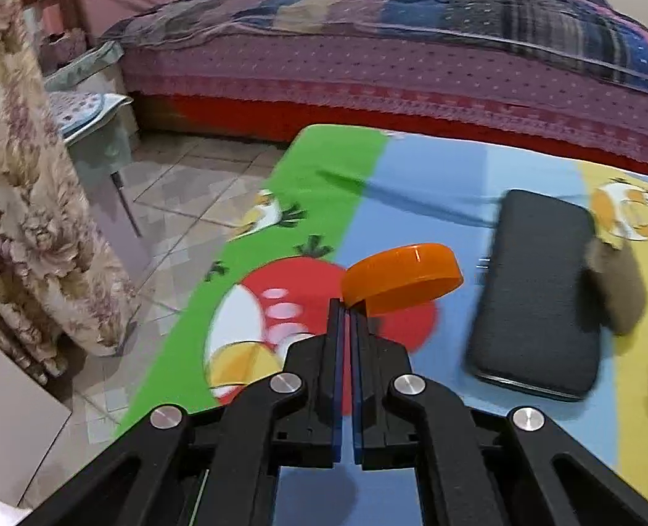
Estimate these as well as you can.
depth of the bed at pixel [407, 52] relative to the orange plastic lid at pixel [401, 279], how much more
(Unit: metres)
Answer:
0.741m
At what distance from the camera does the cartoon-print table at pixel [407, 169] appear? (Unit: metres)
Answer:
0.309m
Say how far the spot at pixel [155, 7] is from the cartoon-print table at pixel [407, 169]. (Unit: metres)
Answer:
1.660m
